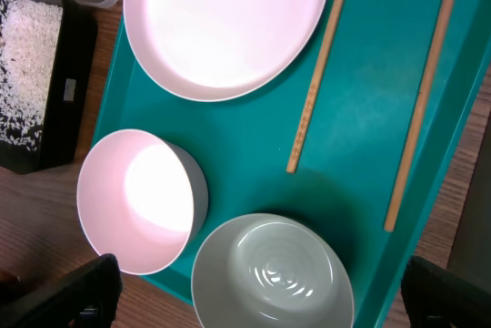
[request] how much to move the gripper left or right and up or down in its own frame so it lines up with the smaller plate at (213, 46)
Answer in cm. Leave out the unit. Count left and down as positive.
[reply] +4.3, -5.6
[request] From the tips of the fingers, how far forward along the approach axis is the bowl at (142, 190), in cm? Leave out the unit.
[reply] 18.1
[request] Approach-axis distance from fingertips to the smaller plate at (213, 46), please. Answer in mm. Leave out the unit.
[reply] 209
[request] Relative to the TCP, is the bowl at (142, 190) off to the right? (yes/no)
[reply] no
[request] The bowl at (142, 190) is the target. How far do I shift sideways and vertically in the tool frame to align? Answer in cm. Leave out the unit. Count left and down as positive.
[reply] +11.8, +7.5
